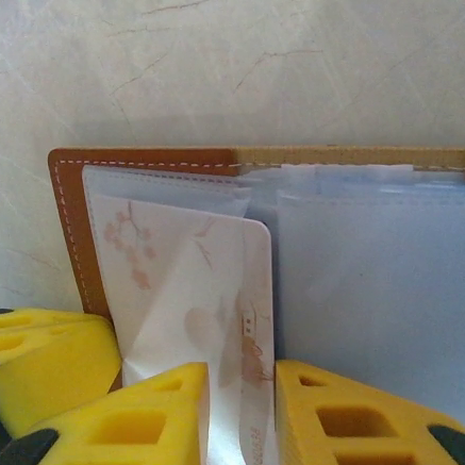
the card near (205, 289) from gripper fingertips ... 31 millimetres
